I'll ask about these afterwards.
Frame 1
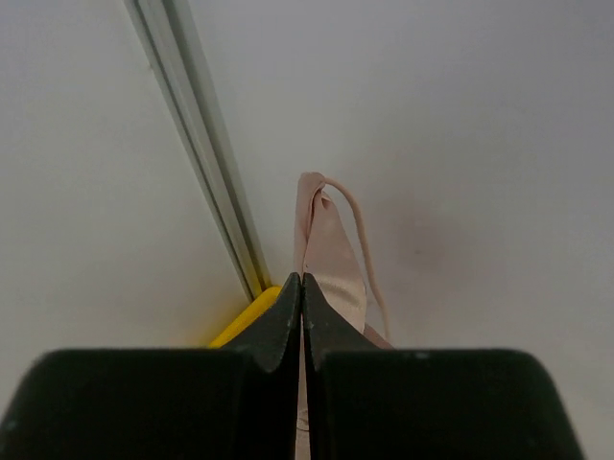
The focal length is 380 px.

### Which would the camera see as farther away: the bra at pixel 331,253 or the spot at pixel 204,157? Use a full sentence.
Of the bra at pixel 331,253 and the spot at pixel 204,157, the one with the larger depth is the spot at pixel 204,157.

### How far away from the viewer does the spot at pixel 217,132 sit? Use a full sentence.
Measured from the camera, the spot at pixel 217,132 is 30.9 cm away.

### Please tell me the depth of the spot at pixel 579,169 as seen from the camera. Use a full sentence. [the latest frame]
The range from the camera to the spot at pixel 579,169 is 15.0 cm.

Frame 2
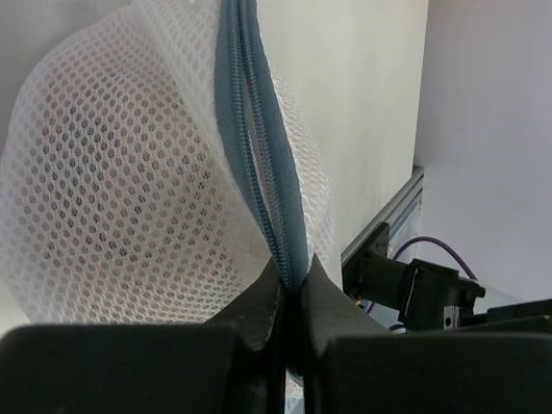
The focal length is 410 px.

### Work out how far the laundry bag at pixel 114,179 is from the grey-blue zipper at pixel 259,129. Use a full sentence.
distance from the laundry bag at pixel 114,179 to the grey-blue zipper at pixel 259,129 is roughly 5.7 cm

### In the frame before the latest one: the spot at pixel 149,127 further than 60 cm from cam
Nope

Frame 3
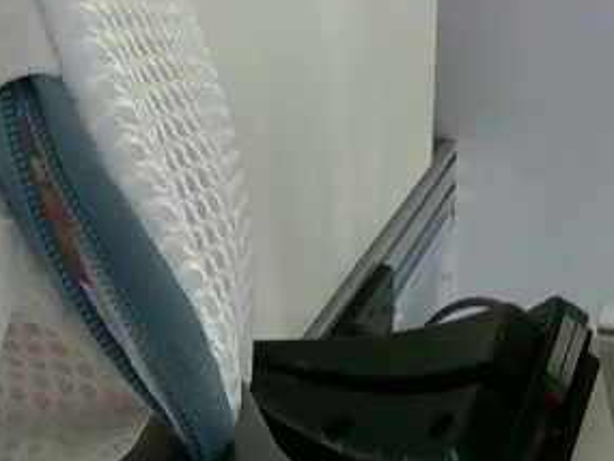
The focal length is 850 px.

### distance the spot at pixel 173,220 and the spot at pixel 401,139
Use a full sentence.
Measured point to point, the spot at pixel 173,220 and the spot at pixel 401,139 are 55.9 cm apart.

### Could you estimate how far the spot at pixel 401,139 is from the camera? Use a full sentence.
The spot at pixel 401,139 has a depth from the camera of 65.6 cm.

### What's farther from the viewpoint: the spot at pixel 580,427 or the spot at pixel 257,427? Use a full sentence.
Checking the spot at pixel 580,427 against the spot at pixel 257,427, the farther from the camera turns out to be the spot at pixel 580,427.

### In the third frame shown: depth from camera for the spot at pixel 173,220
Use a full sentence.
By my estimate, the spot at pixel 173,220 is 10.8 cm from the camera.

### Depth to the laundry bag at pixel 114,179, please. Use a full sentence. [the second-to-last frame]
The camera sees the laundry bag at pixel 114,179 at a depth of 14.3 cm.

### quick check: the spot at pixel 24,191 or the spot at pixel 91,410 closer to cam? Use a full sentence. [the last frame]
In the depth comparison of the spot at pixel 24,191 and the spot at pixel 91,410, the closer one is the spot at pixel 24,191.

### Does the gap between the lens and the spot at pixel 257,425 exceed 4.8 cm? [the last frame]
Yep

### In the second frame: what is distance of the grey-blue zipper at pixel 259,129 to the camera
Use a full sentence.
Along the camera's viewing axis, the grey-blue zipper at pixel 259,129 is 12.1 cm out.

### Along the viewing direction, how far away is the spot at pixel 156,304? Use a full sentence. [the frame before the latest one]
The photo places the spot at pixel 156,304 at a depth of 15.1 cm.

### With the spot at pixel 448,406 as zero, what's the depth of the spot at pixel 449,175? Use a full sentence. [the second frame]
Behind the spot at pixel 448,406, at a greater camera distance, sits the spot at pixel 449,175, by 71.7 cm.

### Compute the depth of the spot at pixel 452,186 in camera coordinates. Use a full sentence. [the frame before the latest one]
The spot at pixel 452,186 sits 75.3 cm from the camera.

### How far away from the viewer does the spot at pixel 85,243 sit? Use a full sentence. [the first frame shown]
The estimated depth of the spot at pixel 85,243 from the camera is 28.4 cm.

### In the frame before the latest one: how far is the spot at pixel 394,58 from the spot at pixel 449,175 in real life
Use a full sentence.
A string stretched from the spot at pixel 449,175 to the spot at pixel 394,58 would measure 31.6 cm.

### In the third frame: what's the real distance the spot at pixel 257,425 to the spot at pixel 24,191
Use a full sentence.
The Euclidean distance from the spot at pixel 257,425 to the spot at pixel 24,191 measures 4.6 cm.

